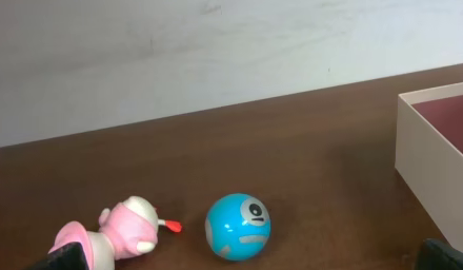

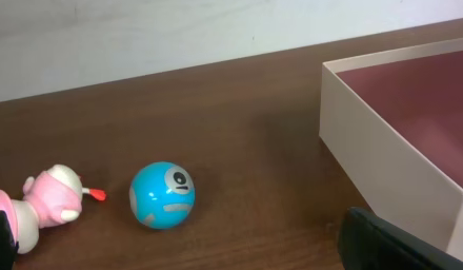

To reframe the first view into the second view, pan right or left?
right
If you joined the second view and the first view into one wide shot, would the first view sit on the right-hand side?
no
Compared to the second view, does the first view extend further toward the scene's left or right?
left
